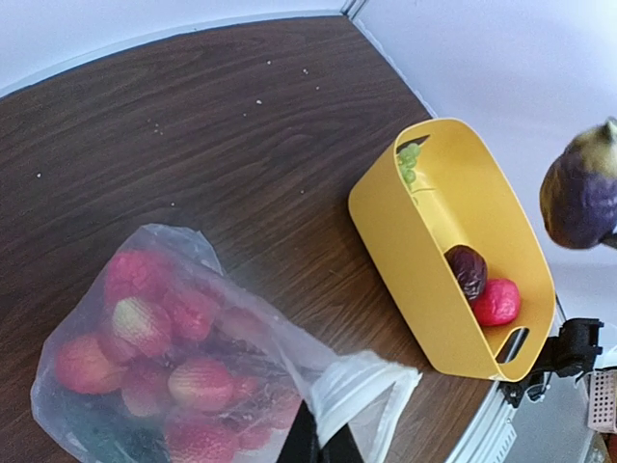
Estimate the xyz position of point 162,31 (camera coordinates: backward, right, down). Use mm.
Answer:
(-361, -220, -300)

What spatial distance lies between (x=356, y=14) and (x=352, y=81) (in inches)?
9.69

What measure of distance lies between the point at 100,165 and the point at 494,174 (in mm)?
488

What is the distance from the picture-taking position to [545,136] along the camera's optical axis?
0.467 m

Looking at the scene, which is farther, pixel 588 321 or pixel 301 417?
pixel 588 321

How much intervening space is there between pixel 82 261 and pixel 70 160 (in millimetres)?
111

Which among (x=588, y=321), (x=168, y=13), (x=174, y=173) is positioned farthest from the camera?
(x=588, y=321)

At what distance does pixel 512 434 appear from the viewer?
0.419 metres

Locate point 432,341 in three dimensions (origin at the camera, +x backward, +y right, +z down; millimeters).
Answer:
(-348, 135, 116)

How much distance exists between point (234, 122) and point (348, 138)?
163 millimetres

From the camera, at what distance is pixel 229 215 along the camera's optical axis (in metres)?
0.329

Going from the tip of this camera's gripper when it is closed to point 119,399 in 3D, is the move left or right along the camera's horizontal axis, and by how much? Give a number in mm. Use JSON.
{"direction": "left", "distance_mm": 159}

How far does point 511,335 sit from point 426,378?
0.134m

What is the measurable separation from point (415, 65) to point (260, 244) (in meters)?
0.504

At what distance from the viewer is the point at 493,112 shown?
51.7cm

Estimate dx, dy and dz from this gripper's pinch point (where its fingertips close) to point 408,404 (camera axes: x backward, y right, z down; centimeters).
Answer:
(-26.0, 11.1, 14.7)

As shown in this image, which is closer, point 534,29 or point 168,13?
point 168,13

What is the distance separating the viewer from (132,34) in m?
0.334

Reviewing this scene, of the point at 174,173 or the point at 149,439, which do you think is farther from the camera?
the point at 174,173

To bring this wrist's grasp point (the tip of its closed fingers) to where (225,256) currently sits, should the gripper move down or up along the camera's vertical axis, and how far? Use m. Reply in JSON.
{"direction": "up", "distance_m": 0.039}

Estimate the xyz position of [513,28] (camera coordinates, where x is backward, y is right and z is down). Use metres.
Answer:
(-0.407, 0.342, -0.370)

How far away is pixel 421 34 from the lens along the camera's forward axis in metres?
0.529

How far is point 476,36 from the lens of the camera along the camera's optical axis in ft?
1.513

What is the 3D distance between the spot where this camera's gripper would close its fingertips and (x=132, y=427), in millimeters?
205

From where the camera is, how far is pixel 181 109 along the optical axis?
339mm

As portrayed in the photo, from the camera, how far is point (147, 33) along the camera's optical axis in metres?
0.349

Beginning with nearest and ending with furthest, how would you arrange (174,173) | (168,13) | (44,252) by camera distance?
(44,252) → (174,173) → (168,13)
